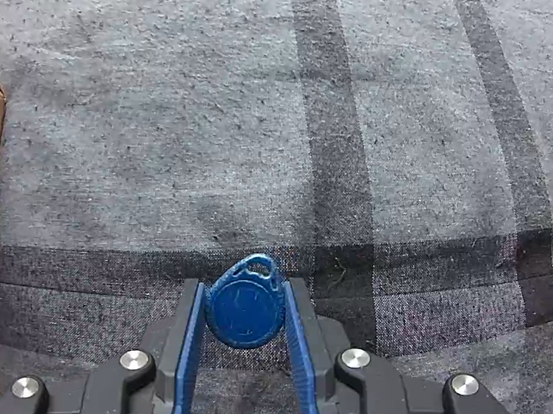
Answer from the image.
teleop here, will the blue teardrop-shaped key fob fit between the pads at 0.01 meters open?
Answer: No
